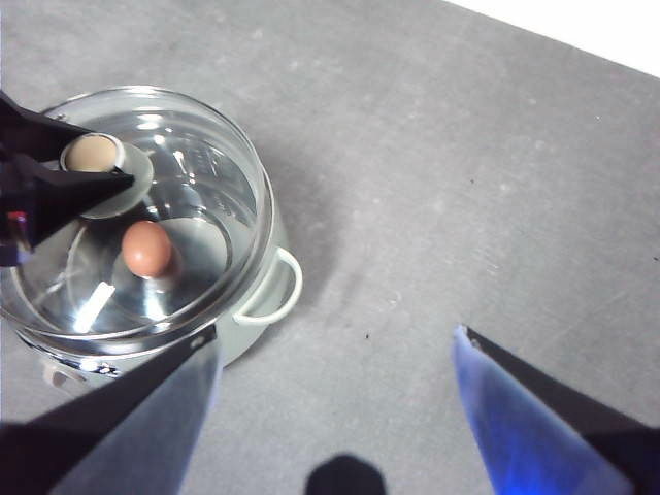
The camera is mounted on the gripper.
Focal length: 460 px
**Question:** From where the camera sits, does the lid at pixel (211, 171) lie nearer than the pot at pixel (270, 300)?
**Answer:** No.

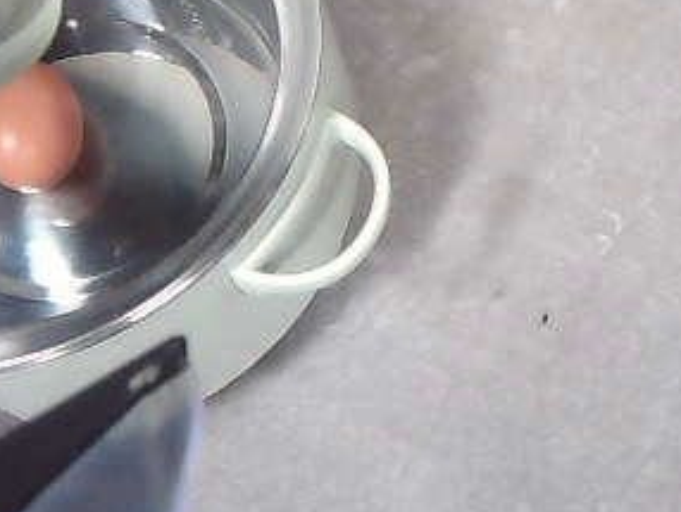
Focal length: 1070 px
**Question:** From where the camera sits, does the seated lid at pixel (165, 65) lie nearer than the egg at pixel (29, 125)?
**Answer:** No.

